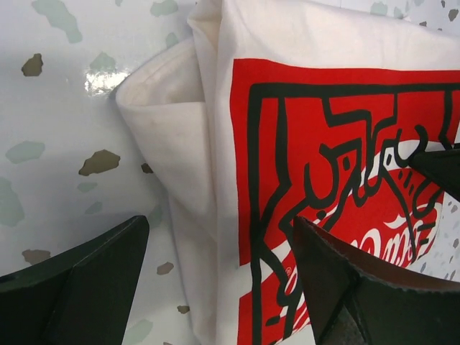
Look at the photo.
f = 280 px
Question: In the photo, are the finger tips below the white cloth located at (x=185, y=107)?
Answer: Yes.

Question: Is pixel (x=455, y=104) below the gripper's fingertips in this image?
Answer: No.

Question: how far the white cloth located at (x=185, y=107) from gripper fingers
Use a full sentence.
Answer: The distance from the fingertips to the white cloth located at (x=185, y=107) is 6.1 centimeters.

